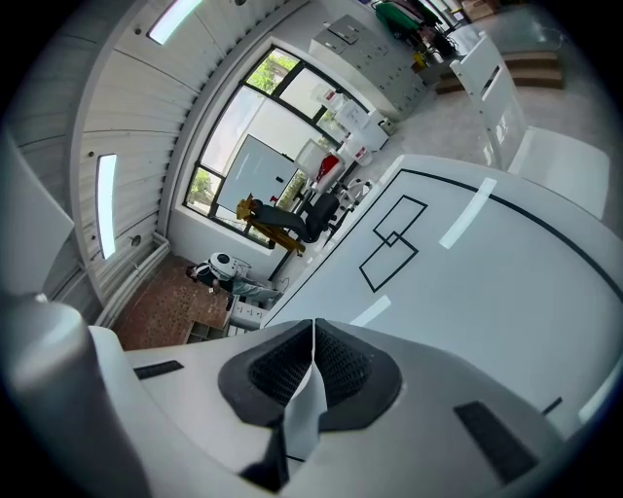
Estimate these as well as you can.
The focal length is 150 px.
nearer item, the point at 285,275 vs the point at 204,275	point at 204,275
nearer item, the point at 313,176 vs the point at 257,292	point at 313,176
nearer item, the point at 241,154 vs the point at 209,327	point at 241,154
